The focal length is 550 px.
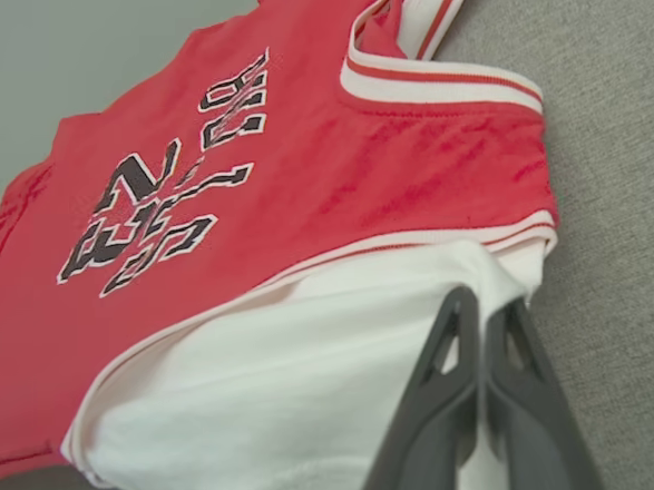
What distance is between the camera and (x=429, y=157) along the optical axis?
0.638 ft

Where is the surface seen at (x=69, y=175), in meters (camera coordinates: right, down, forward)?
(-0.183, -0.051, 0.456)

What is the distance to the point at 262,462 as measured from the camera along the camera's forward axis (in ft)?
0.451

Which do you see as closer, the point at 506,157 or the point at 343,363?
the point at 343,363

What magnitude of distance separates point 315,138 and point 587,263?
129mm

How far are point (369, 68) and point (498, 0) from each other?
0.073 m

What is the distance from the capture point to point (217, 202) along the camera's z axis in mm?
269

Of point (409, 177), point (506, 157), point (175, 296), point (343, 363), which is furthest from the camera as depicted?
point (175, 296)

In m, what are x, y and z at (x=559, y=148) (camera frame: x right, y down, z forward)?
(0.081, -0.034, 0.182)

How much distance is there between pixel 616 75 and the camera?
7.07 inches

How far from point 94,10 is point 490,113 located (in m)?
0.809

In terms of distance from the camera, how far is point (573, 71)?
0.193m

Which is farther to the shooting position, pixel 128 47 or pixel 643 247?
pixel 128 47

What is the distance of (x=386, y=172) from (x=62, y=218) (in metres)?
0.277

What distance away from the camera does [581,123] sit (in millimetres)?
181

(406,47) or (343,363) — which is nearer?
(343,363)

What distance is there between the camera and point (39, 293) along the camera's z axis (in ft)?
1.203

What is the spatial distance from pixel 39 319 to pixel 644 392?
0.321m

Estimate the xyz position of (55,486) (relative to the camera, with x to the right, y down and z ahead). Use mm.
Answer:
(-128, 116, 296)

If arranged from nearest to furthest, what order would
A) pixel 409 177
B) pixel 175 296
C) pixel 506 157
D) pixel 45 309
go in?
pixel 506 157, pixel 409 177, pixel 175 296, pixel 45 309

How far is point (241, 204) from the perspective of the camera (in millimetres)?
254

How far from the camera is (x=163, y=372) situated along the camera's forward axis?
16.6 centimetres

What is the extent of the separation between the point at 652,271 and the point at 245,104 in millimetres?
231
